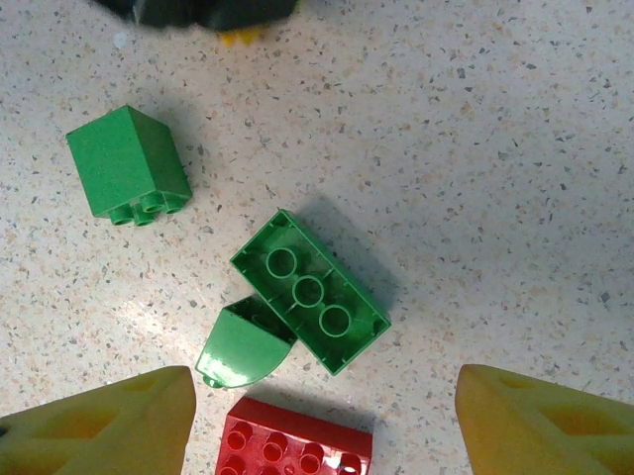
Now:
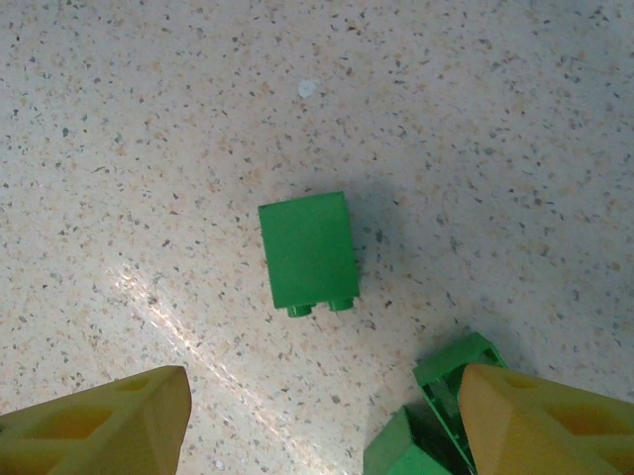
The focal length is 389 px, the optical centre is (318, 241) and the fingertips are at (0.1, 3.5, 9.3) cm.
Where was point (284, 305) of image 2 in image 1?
[103, 211]
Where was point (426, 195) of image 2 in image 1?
[232, 105]
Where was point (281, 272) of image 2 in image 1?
[93, 183]
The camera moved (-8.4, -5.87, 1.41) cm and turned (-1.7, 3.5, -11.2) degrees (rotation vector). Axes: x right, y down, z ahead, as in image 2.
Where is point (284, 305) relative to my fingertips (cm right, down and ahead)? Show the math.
Match in image 1: (103, 211)
Lens distortion: small
Corrected for the turn = (103, 211) rotated by (1.7, -3.5, 11.2) degrees = (82, 153)
Parallax in x = 82 - 284 = -202 px
Pixels from centre = 82 - 318 = -236 px
Depth = (focal length * move right - pixels from centre * move ahead) / parallax = (389 * (-8.4) - (-236) * 1.41) / (-202) = (-3267.6 - (-332.76)) / (-202) = -2934.84 / (-202) = 14.5 cm
Right of the camera = (x - centre x) * depth / focal length = (284 - 318) * 14.5 / 389 = -1.3 cm
Down from the camera = (y - centre y) * depth / focal length = (305 - 241) * 14.5 / 389 = 2.4 cm
From the fingertips = (right, down, depth) - fingertips = (-1.3, 2.4, 14.5) - (0.1, 3.5, 9.3) = (-1.4, -1.1, 5.2) cm
Between the fingers? no
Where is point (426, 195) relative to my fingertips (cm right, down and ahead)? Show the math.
Match in image 1: (232, 105)
Lens distortion: small
Corrected for the turn = (232, 105) rotated by (1.7, -3.5, 11.2) degrees = (236, 73)
Parallax in x = 236 - 426 = -190 px
Pixels from centre = 236 - 318 = -82 px
Depth = (focal length * move right - pixels from centre * move ahead) / parallax = (389 * (-8.4) - (-82) * 1.41) / (-190) = (-3267.6 - (-115.62)) / (-190) = -3151.98 / (-190) = 16.6 cm
Right of the camera = (x - centre x) * depth / focal length = (426 - 318) * 16.6 / 389 = 4.6 cm
Down from the camera = (y - centre y) * depth / focal length = (195 - 241) * 16.6 / 389 = -2.0 cm
From the fingertips = (right, down, depth) - fingertips = (4.6, -2.0, 16.6) - (0.1, 3.5, 9.3) = (4.5, -5.5, 7.3) cm
Between the fingers? no
